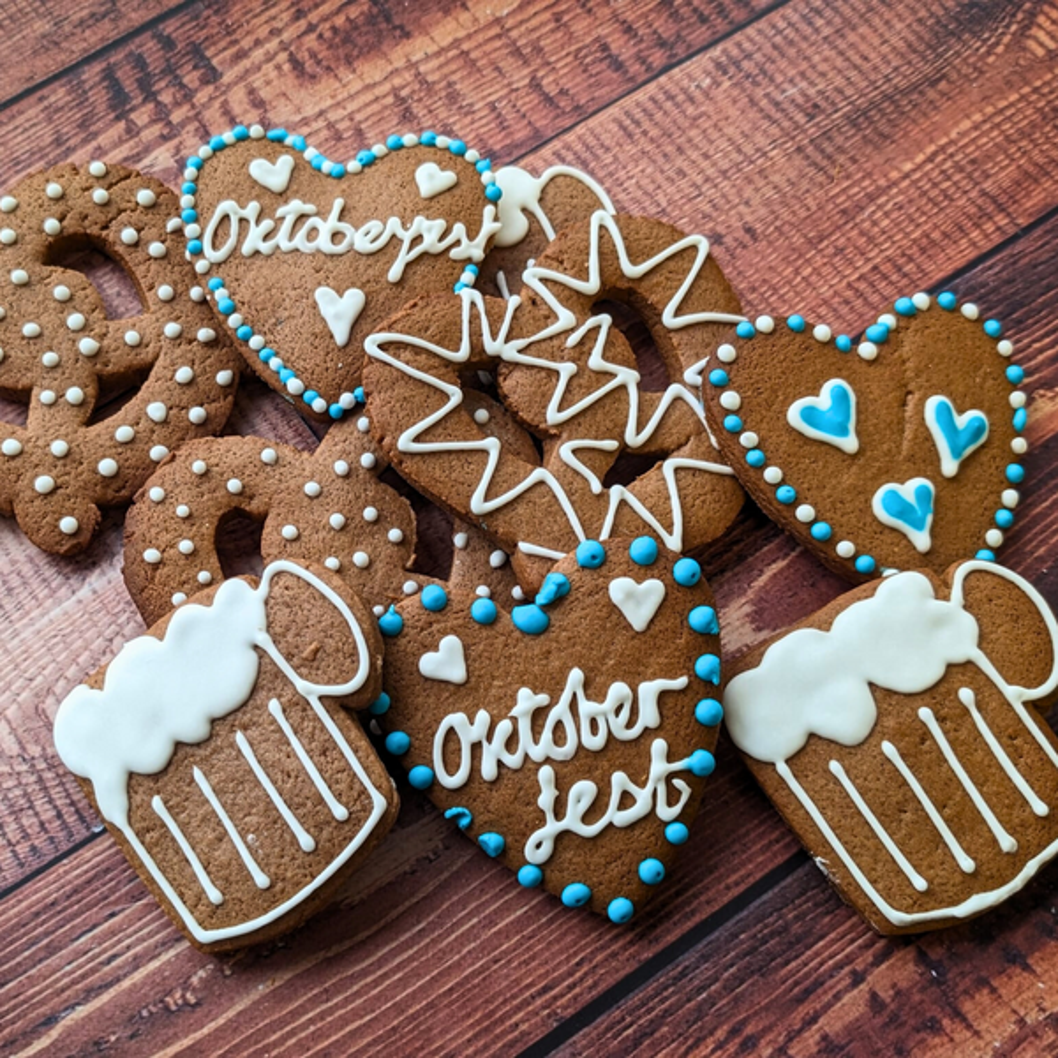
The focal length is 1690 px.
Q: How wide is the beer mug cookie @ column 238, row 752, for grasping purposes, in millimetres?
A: Somewhere near 74 millimeters.
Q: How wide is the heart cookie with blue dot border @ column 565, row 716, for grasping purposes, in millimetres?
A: Somewhere near 78 millimeters.
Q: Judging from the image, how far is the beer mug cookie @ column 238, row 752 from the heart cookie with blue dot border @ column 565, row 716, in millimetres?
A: Best guess: 71 millimeters.
